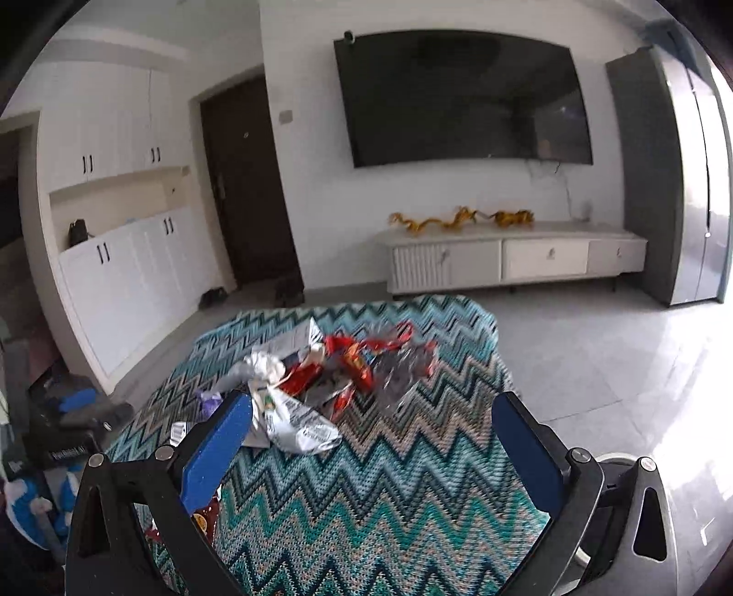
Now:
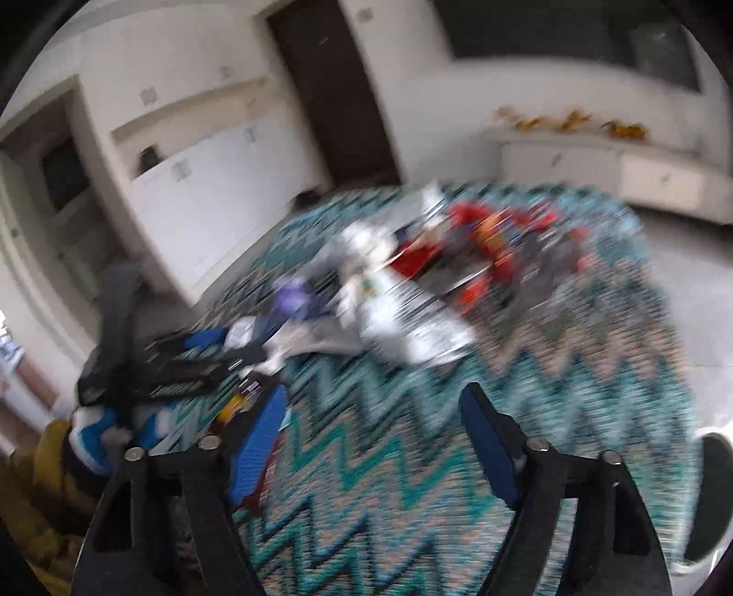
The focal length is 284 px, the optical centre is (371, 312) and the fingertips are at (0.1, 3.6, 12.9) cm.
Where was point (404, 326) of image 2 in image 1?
[296, 427]
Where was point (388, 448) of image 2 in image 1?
[293, 507]
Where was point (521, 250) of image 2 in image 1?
[380, 366]
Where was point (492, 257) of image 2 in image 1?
[357, 374]
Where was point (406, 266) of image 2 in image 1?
[296, 382]
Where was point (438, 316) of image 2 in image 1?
[317, 420]
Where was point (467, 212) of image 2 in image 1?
[338, 342]
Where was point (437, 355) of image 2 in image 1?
[319, 446]
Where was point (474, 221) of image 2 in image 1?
[344, 347]
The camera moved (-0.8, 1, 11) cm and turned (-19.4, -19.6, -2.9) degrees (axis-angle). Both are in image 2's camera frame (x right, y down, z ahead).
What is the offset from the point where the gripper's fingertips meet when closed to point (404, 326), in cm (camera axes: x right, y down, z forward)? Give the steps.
Same point in image 1: (296, 427)
Lens distortion: too large to triangulate
Estimated depth ≈ 21.7 cm
Right of the camera = (x - centre x) * depth / focal length = (404 - 371) * 21.7 / 284 = 2.5 cm
Down from the camera = (y - centre y) * depth / focal length = (326 - 312) * 21.7 / 284 = 1.1 cm
Offset = (right, down, depth) - fingertips = (2.5, 1.1, 21.7) - (0.1, 3.6, 12.9) = (2.4, -2.5, 8.8) cm
If I closed now, would that point be between the fingertips? no
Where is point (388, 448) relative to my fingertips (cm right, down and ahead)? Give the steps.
Same point in image 1: (293, 507)
Lens distortion: too large to triangulate
Estimated depth ≈ 17.6 cm
Right of the camera ≈ 1.1 cm
Down from the camera ≈ 9.2 cm
Offset = (right, down, depth) - fingertips = (1.1, 9.2, 17.6) - (0.1, 3.6, 12.9) = (1.0, 5.6, 4.7) cm
If I closed now, would that point be between the fingertips? no
